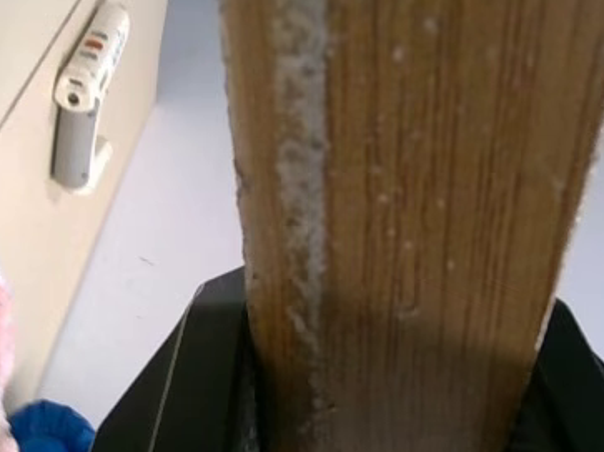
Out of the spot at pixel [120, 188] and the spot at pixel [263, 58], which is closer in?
Going with the spot at pixel [263, 58].
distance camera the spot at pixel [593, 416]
About 6.1 cm.
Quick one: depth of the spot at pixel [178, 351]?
It's 6.7 cm away.
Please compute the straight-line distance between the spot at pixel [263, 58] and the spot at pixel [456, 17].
Best guess: 1.5 cm.
